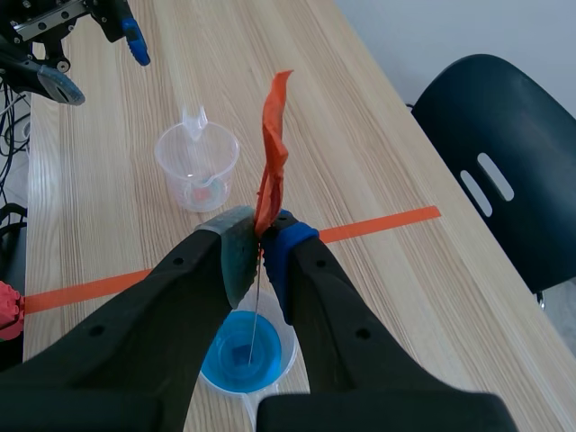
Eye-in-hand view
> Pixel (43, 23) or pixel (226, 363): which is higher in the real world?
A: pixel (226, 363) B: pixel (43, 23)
B
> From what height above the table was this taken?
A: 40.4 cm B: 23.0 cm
A
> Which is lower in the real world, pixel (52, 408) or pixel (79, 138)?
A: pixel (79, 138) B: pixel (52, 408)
A
